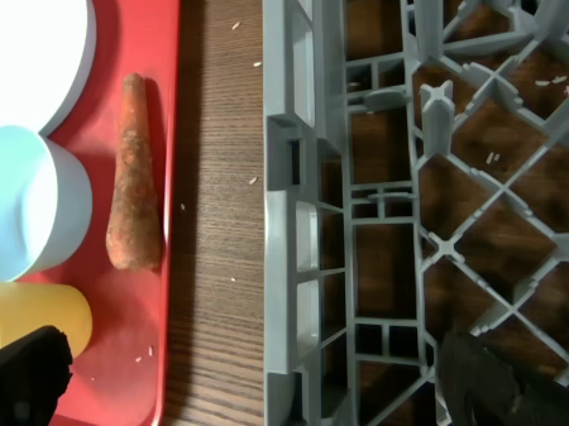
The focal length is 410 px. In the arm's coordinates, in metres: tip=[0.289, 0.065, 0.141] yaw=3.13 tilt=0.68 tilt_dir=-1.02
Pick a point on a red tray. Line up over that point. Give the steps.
Red tray: at (116, 389)
Going straight down, the gripper lands at: (352, 293)
Error right in the picture ~ -0.171 m
Error up in the picture ~ -0.077 m
Picture right, in the arm's axes = (cos(yaw), sin(yaw)) = (cos(3.13), sin(3.13)) = (-1.000, 0.012)
Picture up, in the arm's axes = (-sin(yaw), cos(yaw)) = (-0.012, -1.000)
Move = error right * picture right + error up * picture up = -0.171 * (-1.000, 0.012) + (-0.077) * (-0.012, -1.000) = (0.172, 0.075) m
Target = tip + move = (0.289, 0.065) + (0.172, 0.075) = (0.461, 0.140) m
Length of the move = sqrt(0.172**2 + 0.075**2) = 0.188 m
Lined up to begin with (within 0.02 m)? 0.188 >= 0.02, so no
